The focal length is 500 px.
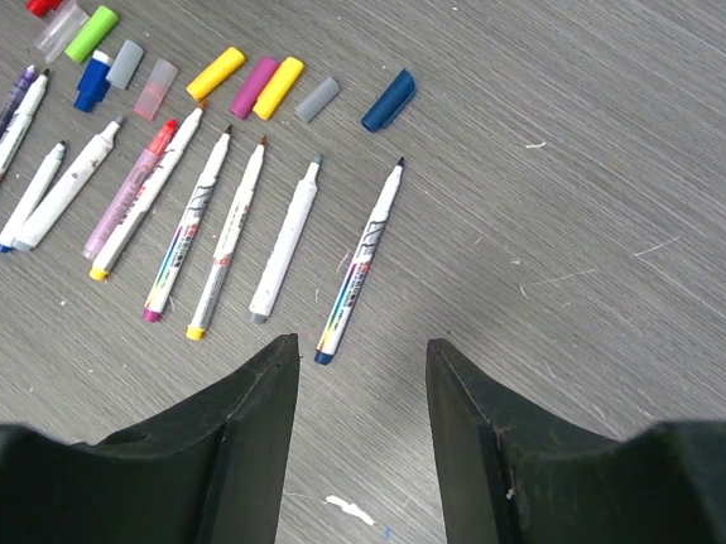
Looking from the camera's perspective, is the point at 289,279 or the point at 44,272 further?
the point at 44,272

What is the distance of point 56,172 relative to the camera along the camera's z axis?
13.30 inches

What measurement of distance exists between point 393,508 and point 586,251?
19.1 centimetres

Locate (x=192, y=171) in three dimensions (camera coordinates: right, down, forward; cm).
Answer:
(-11.1, -6.6, 32.6)

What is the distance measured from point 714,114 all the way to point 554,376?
7.16 inches

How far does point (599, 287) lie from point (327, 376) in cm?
17.0

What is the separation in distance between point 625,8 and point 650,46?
0.028 metres

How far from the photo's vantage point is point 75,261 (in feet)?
1.083

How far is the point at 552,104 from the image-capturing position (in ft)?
0.995

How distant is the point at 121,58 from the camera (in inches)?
12.95

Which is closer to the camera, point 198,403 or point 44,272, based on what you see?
point 198,403

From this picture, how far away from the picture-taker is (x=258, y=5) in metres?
0.333

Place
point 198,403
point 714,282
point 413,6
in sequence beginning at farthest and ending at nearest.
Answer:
point 413,6 > point 714,282 > point 198,403

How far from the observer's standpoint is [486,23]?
31.3 cm

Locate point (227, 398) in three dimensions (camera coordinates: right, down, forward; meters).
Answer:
(-0.026, 0.024, 0.094)

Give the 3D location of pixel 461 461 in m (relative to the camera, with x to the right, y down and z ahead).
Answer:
(0.018, 0.035, 0.091)

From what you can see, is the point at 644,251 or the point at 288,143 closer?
the point at 644,251

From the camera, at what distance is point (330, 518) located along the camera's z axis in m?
0.294

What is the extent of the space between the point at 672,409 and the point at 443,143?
0.206m

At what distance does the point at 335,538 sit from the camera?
0.959 feet

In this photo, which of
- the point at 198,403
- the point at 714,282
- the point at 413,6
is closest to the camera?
the point at 198,403

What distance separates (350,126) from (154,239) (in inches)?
5.76

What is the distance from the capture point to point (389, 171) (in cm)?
31.1
